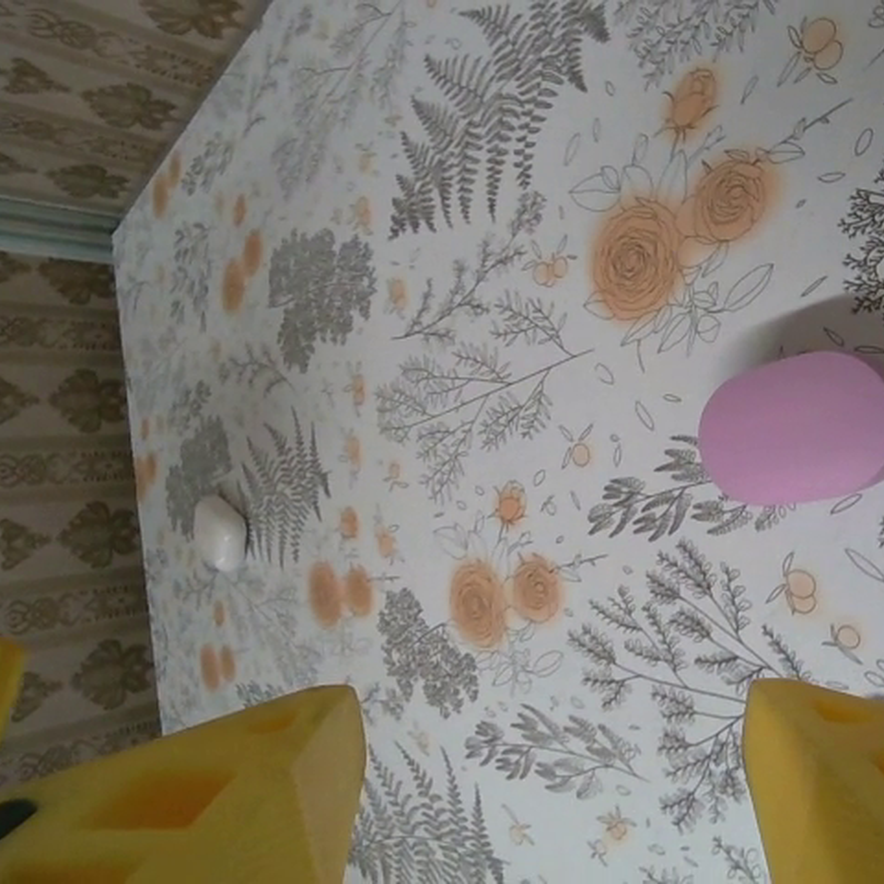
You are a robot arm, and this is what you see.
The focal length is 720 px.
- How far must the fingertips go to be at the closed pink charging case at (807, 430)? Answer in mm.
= 130
